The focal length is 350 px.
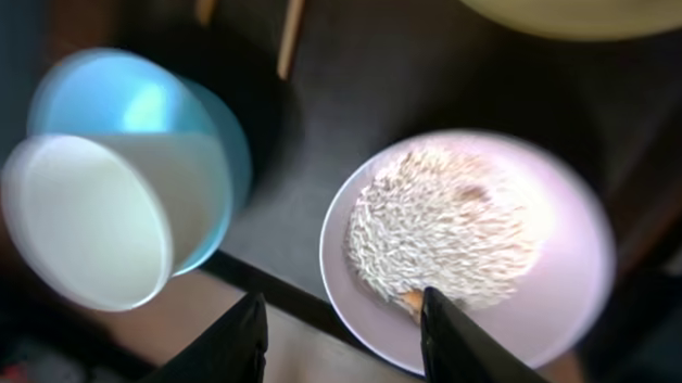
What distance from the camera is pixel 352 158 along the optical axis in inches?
7.93

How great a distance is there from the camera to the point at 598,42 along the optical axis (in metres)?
0.16

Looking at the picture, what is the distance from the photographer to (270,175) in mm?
216

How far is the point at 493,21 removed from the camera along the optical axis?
0.17 m

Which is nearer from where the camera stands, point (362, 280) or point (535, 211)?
point (535, 211)

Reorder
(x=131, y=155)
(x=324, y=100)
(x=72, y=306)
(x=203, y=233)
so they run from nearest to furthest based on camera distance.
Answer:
1. (x=131, y=155)
2. (x=203, y=233)
3. (x=324, y=100)
4. (x=72, y=306)

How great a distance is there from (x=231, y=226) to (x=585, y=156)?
0.677ft

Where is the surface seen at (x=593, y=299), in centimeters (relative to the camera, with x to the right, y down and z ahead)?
(10.8, 4.6, 15.0)

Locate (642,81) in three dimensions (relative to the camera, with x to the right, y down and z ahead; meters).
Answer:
(0.138, -0.050, 0.161)

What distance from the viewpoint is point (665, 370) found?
19.4 cm

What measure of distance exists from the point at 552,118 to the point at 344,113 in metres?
0.10

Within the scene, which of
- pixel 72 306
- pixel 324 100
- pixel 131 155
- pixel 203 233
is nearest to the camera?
pixel 131 155

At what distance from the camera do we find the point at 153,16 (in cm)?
20.7

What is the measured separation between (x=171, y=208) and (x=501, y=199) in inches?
5.98

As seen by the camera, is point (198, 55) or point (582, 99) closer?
point (582, 99)

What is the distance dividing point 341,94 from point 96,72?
0.13 metres

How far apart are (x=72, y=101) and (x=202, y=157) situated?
9.0 cm

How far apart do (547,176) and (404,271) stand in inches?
3.47

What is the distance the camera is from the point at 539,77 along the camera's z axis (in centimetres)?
17.0

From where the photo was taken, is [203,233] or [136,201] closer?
[136,201]

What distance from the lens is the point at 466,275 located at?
7.49 inches

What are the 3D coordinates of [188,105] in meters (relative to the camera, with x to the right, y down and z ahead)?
(-0.072, -0.040, 0.165)

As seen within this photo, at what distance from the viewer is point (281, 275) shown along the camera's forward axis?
0.23 meters
